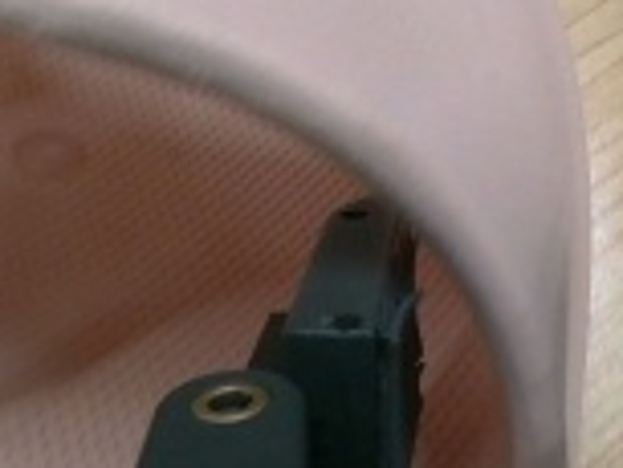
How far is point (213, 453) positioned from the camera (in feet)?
0.226

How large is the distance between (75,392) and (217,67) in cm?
7.3

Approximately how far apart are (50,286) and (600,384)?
89mm

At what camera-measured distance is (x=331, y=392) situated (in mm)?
77

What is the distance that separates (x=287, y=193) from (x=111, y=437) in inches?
1.79

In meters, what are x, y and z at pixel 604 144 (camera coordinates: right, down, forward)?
(0.059, -0.018, 0.171)

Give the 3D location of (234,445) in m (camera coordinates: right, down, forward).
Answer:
(-0.006, 0.016, 0.070)

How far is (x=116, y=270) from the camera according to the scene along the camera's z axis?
144mm

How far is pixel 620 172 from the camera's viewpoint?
6.60 inches

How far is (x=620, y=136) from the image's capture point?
17.2 centimetres

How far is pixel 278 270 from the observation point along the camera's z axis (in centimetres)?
14.7

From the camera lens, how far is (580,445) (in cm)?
13.8

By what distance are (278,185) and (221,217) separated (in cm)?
1.1

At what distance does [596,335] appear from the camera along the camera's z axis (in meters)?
0.149

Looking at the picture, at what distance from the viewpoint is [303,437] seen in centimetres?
7.0

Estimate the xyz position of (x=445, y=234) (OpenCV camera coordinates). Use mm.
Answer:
(13, 0, 82)
